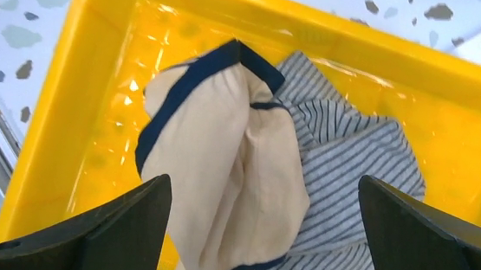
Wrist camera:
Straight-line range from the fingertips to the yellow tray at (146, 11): 0.218 metres.
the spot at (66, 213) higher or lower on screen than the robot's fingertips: Lower.
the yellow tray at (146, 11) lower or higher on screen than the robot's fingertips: Higher.
